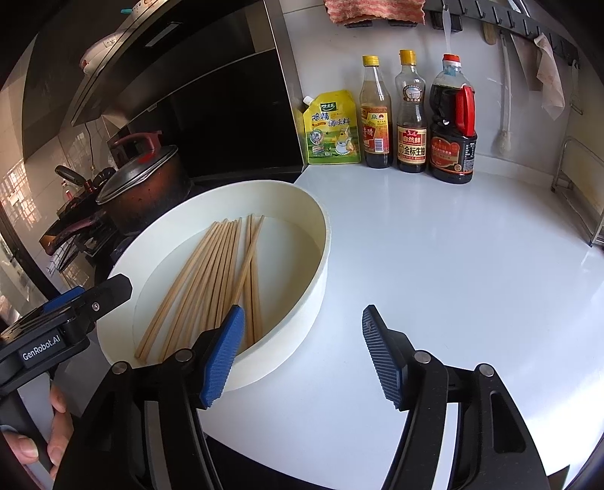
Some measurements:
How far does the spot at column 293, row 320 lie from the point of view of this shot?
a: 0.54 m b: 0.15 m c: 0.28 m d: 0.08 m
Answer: b
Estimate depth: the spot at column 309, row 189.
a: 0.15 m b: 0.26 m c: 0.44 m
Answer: c
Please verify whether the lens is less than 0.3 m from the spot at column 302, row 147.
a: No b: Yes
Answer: a
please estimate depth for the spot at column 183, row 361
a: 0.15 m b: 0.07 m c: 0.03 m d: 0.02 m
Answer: b
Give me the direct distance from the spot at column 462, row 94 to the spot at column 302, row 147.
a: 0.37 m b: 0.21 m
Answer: a
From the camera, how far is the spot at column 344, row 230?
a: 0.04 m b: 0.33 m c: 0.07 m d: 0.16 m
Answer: b
